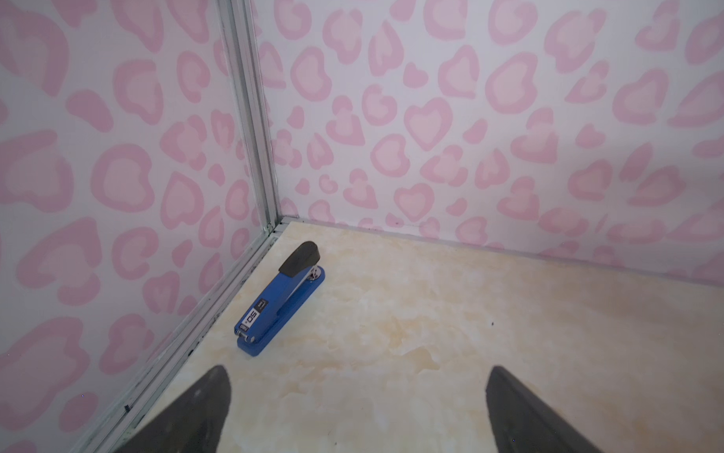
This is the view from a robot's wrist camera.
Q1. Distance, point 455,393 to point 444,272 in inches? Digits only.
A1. 6.9

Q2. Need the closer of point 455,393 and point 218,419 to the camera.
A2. point 218,419

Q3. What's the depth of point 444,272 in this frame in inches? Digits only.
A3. 16.7

